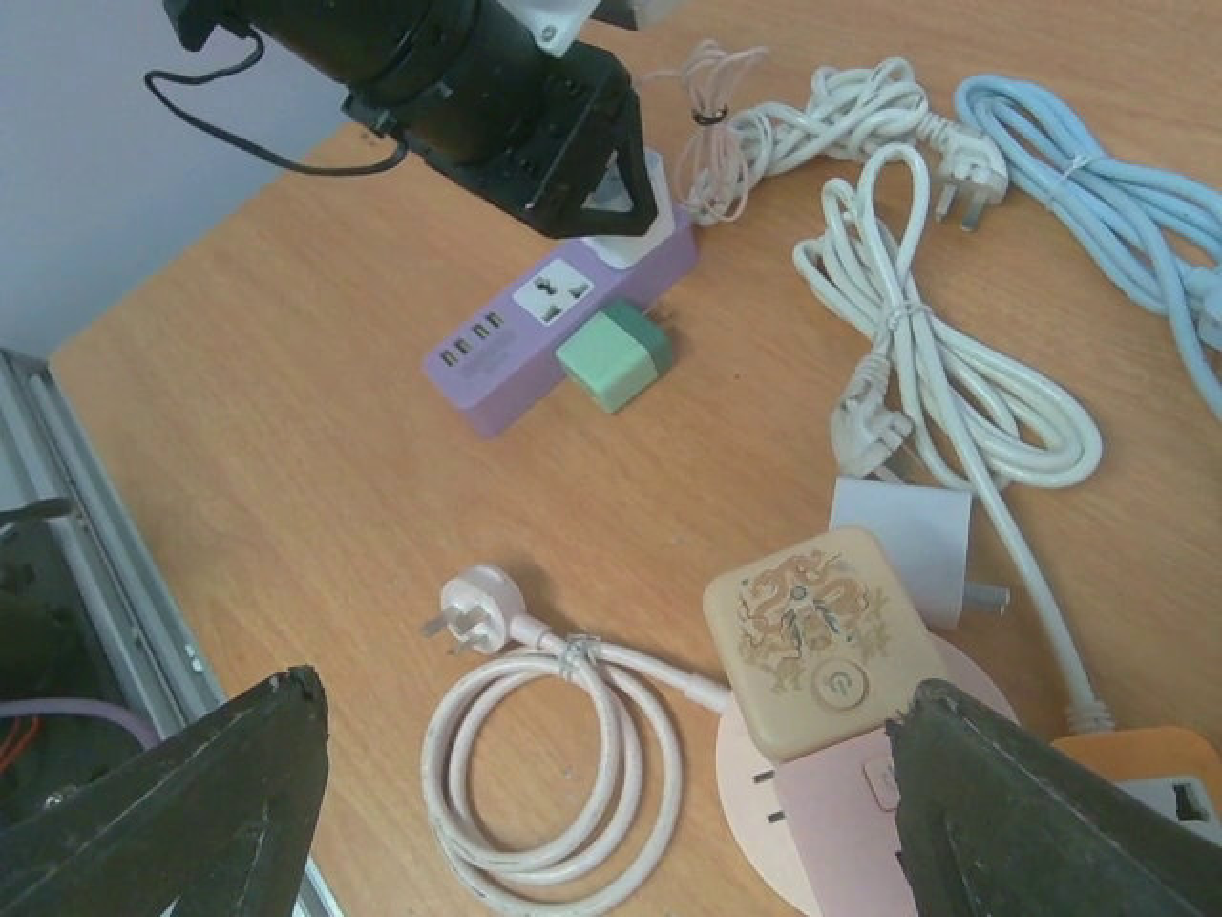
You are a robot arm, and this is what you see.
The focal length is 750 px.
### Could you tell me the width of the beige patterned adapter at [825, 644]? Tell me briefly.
Approximately 5.6 cm.

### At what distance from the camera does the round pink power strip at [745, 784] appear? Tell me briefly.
Somewhere near 25.3 cm.

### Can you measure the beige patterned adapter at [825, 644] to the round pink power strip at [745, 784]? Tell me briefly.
About 7.4 cm, straight-line.

